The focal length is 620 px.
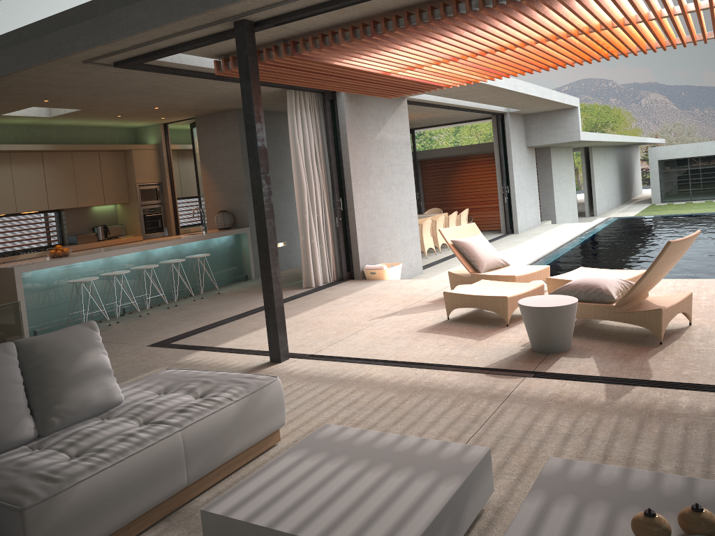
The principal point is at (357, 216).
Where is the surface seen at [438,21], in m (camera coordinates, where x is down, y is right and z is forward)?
(-1.67, 0.69, 5.28)

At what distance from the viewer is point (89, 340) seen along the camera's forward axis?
338 cm

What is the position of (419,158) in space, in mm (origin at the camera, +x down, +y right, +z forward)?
(-1816, 1974, 19488)

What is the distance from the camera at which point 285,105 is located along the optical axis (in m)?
10.7

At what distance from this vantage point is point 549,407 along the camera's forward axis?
3786 millimetres

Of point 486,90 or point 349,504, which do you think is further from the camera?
point 486,90

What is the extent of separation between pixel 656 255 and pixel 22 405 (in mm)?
10629

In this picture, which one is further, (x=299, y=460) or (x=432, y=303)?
(x=432, y=303)

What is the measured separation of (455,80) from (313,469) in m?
6.71

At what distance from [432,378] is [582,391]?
41.6 inches

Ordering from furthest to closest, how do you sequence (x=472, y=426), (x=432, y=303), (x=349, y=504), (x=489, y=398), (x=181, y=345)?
1. (x=432, y=303)
2. (x=181, y=345)
3. (x=489, y=398)
4. (x=472, y=426)
5. (x=349, y=504)

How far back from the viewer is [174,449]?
2.92 m

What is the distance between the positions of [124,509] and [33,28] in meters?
5.59

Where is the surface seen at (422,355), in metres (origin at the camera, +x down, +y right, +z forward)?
(1.18, 0.55, 5.22)

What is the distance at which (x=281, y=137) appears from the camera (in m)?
11.6

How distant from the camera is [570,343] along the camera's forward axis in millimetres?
4969

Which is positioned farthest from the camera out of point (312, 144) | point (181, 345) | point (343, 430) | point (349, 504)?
point (312, 144)

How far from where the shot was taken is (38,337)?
10.5 feet

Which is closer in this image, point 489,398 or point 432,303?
point 489,398

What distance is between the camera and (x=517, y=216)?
54.6 ft

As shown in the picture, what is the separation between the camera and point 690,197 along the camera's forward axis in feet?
97.6

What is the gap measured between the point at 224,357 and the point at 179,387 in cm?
210

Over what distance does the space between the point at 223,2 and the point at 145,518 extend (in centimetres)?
360
